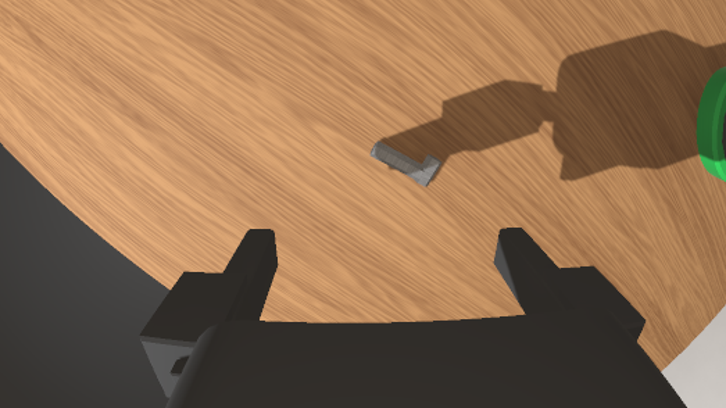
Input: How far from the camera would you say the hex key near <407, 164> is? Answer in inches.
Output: Depth: 7.8 inches.
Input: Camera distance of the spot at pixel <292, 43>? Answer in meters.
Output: 0.183 meters or so.
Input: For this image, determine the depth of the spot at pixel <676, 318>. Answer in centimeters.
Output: Estimated at 25.0 centimeters.
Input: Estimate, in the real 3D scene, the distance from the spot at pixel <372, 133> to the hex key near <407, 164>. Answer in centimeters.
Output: Looks like 2.6 centimeters.
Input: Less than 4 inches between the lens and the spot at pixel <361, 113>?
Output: No
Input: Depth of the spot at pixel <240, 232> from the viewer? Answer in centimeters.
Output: Approximately 22.6 centimeters.
